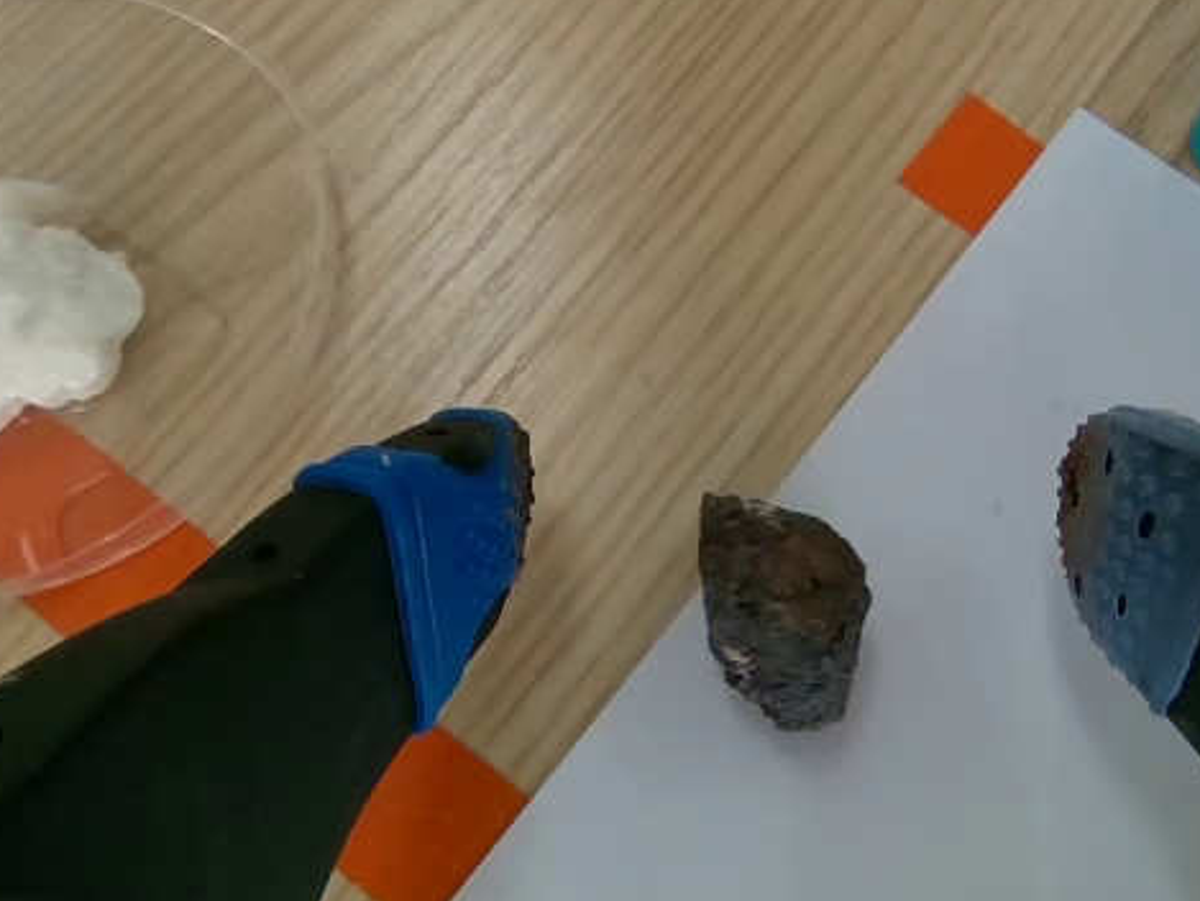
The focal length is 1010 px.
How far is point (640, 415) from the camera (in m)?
0.134
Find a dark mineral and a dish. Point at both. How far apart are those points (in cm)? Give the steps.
Dark mineral: at (781, 613), depth ≈ 10.7 cm
Dish: at (321, 206), depth ≈ 14.1 cm
Offset in the image plane ≈ 8.1 cm
Depth offset = 14.1 - 10.7 = 3.4 cm
Distance = sqrt(offset in the image plane^2 + depth offset^2) = sqrt(8.1^2 + 3.4^2) = 8.8 cm
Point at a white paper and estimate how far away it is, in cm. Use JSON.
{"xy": [1032, 899], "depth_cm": 12.0}
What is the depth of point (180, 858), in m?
0.071
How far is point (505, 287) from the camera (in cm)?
13.9
